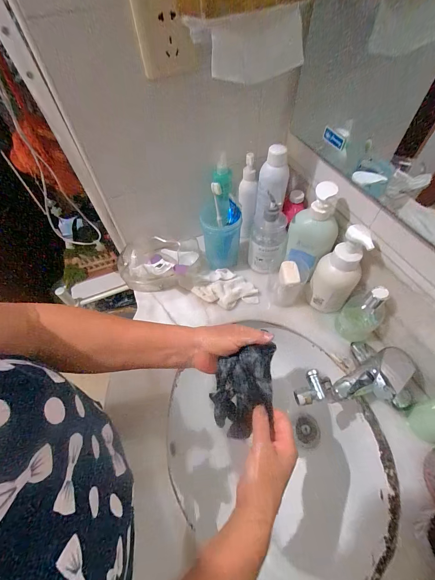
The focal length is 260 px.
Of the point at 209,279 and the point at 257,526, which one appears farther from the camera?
the point at 209,279

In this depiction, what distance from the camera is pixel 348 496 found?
47.1 centimetres

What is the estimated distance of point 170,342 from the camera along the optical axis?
364 mm

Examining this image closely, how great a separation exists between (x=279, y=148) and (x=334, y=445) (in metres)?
0.61

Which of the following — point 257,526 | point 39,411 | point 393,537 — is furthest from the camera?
point 393,537

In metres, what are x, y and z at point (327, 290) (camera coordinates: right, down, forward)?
(0.211, -0.001, 0.498)

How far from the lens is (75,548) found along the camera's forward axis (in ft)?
0.63

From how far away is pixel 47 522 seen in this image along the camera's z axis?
195 mm

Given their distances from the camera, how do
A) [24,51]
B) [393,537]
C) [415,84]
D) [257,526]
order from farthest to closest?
[415,84] > [24,51] > [393,537] > [257,526]

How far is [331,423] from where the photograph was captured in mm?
558

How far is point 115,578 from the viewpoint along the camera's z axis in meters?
0.22

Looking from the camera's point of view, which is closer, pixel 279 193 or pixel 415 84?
pixel 279 193

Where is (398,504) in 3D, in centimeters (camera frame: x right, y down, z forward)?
(26.5, 31.3, 38.2)

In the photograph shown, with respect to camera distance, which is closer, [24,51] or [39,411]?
[39,411]

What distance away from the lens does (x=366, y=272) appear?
48.2cm

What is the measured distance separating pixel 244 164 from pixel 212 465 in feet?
1.99

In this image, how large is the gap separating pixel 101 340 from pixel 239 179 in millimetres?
436

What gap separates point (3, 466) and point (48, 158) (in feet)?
2.24

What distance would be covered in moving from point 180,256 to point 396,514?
60.2cm

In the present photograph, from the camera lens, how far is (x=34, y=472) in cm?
20.5

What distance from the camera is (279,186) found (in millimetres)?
509

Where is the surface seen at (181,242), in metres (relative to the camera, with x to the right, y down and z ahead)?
(-0.089, -0.118, 0.640)

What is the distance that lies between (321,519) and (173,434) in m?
0.30
